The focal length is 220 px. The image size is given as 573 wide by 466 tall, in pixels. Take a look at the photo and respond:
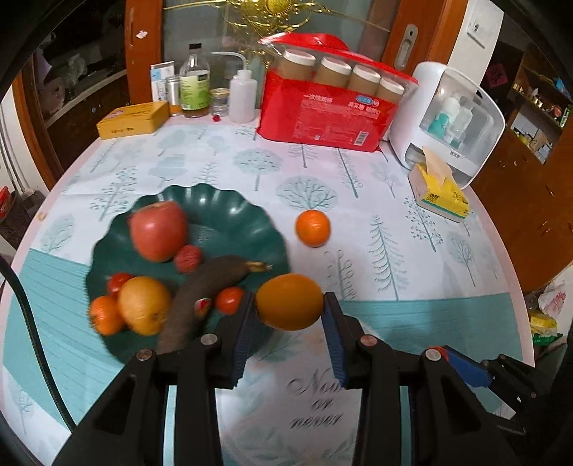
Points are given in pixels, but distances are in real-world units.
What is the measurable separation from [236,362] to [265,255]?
0.178 meters

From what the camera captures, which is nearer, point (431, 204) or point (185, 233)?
point (185, 233)

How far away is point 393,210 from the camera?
0.358m

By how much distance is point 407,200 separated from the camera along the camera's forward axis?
0.387 meters

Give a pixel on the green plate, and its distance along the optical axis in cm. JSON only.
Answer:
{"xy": [229, 212], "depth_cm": 27.4}

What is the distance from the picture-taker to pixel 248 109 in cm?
43.4

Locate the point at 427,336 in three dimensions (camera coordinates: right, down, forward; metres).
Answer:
(0.190, 0.124, 0.231)

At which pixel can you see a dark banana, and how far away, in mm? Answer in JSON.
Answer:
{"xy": [208, 287], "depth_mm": 194}

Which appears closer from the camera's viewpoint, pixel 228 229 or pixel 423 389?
pixel 423 389

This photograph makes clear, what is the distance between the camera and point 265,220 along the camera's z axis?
0.863 feet

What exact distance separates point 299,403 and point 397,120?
60.1 cm

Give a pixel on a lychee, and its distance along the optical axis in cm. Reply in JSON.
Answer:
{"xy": [188, 259], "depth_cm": 20.8}

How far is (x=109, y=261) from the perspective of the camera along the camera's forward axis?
0.668 feet

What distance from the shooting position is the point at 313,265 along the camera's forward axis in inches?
10.52

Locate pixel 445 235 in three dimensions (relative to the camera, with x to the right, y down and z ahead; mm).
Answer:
(315, -15, 351)

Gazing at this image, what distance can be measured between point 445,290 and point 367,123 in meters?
0.353

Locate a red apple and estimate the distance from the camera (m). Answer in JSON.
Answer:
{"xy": [158, 230], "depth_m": 0.196}

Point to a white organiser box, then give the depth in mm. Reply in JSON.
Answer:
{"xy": [451, 118], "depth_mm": 373}

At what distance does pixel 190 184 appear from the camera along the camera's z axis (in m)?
0.313

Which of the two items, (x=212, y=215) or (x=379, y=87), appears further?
(x=379, y=87)

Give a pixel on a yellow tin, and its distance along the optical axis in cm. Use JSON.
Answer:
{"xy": [133, 118], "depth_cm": 35.5}

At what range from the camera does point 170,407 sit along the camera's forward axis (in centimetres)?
14.7

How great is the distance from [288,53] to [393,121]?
1.125 ft
